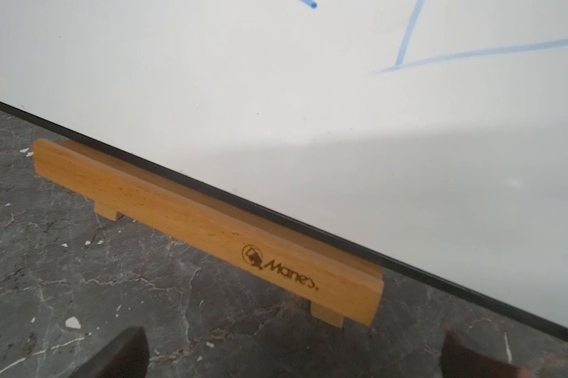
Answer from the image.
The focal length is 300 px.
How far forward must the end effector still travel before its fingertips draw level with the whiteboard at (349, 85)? 2.1 in
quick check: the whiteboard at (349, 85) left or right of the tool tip right
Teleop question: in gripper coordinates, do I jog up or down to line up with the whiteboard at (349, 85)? up
